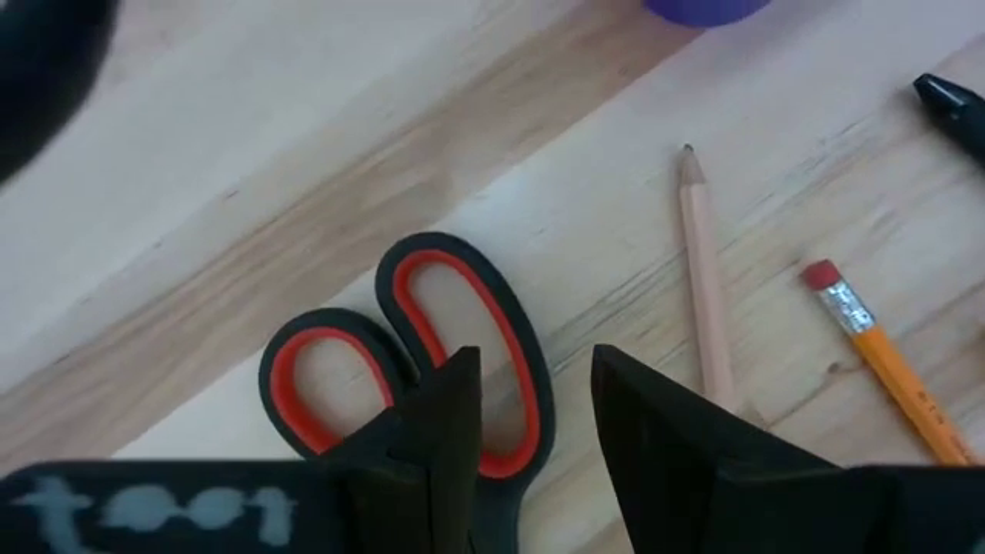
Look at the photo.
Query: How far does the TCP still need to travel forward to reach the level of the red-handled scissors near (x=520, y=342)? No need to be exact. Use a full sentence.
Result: Depth-wise, along the approach, the red-handled scissors near (x=520, y=342) lies in front of the fingers by 2 centimetres.
